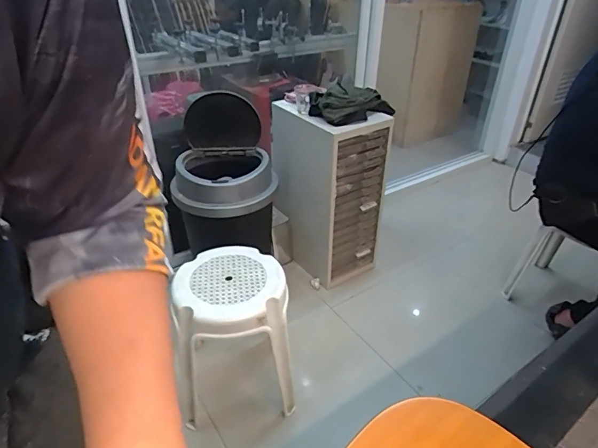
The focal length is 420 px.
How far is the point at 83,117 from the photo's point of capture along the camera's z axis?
9.46 inches

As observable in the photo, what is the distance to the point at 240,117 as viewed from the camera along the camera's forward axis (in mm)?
1540

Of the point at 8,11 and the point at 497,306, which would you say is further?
the point at 497,306

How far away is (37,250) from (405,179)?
2474 millimetres

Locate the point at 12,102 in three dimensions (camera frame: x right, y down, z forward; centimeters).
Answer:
(-13.3, -5.7, 19.8)

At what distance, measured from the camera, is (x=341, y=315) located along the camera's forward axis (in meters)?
1.772

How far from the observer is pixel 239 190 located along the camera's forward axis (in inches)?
56.13

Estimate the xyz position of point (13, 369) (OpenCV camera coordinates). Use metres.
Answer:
(-0.283, 0.145, 0.421)

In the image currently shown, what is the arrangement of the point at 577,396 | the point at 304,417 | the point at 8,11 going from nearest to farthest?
the point at 8,11
the point at 577,396
the point at 304,417

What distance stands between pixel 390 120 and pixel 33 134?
1446mm

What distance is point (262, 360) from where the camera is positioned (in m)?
1.372

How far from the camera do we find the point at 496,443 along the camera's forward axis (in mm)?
366

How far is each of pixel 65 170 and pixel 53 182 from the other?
1.2cm

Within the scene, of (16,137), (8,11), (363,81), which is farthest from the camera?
(363,81)

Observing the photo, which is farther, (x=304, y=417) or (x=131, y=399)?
(x=304, y=417)

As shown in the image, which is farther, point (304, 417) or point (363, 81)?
point (363, 81)

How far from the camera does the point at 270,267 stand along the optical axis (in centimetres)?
125.8

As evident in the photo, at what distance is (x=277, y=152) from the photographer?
1.809 m

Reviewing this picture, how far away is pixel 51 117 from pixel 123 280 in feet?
0.488

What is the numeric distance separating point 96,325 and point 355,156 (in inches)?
52.63

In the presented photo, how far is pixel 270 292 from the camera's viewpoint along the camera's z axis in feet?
3.811

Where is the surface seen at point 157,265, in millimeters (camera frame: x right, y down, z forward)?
(-120, 36, 360)

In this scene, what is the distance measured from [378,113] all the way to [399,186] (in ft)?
4.008
